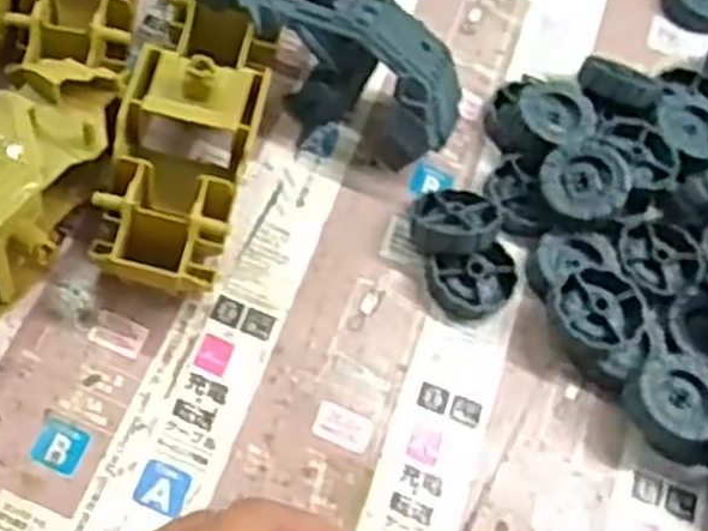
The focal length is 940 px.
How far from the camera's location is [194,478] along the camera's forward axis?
0.370 metres

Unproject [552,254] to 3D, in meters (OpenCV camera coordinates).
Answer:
(0.087, -0.004, 0.454)

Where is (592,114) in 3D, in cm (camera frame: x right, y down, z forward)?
(10.9, -7.1, 48.6)

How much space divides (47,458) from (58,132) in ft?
0.452

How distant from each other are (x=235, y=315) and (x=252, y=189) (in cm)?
6.6

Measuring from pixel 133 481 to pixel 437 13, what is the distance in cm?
29.9

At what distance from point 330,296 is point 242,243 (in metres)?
0.046

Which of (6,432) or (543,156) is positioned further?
(543,156)

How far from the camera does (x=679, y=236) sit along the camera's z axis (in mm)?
486

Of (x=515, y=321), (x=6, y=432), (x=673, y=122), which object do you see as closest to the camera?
(x=6, y=432)

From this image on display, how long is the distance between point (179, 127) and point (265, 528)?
0.212 metres

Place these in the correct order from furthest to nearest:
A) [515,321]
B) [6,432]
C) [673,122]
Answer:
[673,122] → [515,321] → [6,432]

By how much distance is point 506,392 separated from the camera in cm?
42.7

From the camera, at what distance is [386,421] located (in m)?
0.406

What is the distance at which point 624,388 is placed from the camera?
0.426 m

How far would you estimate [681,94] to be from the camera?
20.10 inches

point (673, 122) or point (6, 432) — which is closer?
point (6, 432)

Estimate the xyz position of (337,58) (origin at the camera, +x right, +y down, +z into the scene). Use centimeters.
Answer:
(-1.1, -10.4, 48.9)

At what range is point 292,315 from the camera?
1.369ft

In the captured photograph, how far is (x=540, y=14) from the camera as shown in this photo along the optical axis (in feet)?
1.793

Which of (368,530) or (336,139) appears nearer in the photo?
(368,530)

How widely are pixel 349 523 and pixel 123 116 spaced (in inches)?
7.56

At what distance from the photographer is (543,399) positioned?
43.1cm
